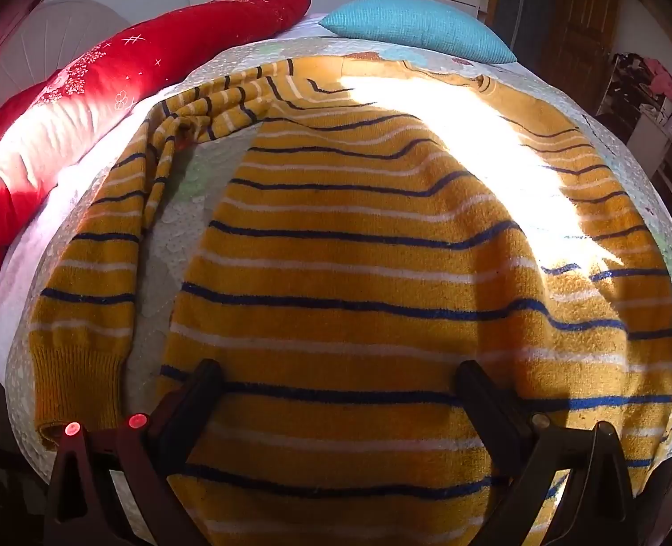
Give me the range from the camera to pixel (501, 193). Round it.
0.16 metres
distance camera pixel (142, 118)
Round it.
0.28 metres
From the camera, how far is pixel (281, 502)? Round it.
0.07 metres
